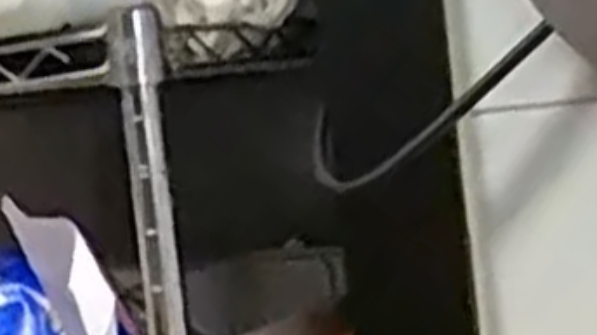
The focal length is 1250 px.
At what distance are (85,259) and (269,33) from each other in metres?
0.14

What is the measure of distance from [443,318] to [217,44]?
0.17 metres

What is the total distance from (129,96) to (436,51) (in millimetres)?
141

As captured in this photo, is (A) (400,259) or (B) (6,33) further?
(A) (400,259)

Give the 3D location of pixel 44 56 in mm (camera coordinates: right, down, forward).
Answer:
(-115, -50, 557)

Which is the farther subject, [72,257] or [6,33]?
[72,257]

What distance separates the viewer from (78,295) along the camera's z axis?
0.61 meters

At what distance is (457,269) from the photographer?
0.59 meters

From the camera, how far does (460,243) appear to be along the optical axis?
0.59 m

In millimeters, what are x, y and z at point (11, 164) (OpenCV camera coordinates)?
(-240, -3, 1027)

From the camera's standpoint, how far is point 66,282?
2.029 feet

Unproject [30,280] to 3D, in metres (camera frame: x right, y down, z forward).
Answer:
(-0.142, 0.060, 0.652)

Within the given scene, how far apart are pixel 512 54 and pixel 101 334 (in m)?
0.23

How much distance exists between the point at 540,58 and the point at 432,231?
0.353 feet

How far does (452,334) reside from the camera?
59.6 cm

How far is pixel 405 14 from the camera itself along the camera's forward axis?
0.58 meters

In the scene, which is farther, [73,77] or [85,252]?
[85,252]

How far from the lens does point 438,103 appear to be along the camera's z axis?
1.899ft

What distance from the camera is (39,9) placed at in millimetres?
548

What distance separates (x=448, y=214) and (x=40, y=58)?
201 millimetres

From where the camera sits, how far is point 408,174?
0.61 m
